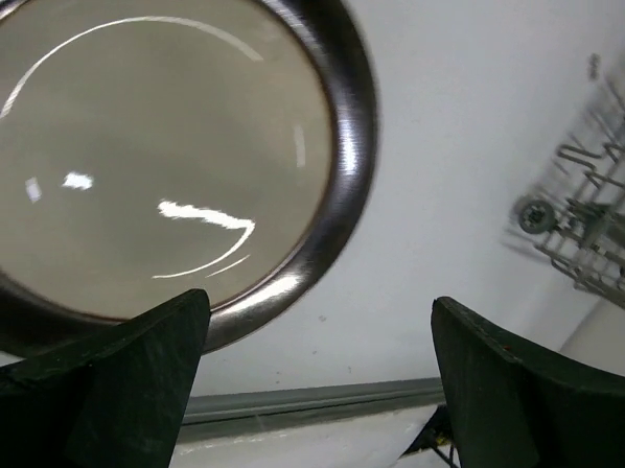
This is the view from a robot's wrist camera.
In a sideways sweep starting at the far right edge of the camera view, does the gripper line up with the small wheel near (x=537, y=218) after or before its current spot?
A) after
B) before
B) before

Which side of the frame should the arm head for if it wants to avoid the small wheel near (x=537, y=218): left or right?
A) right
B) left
B) left

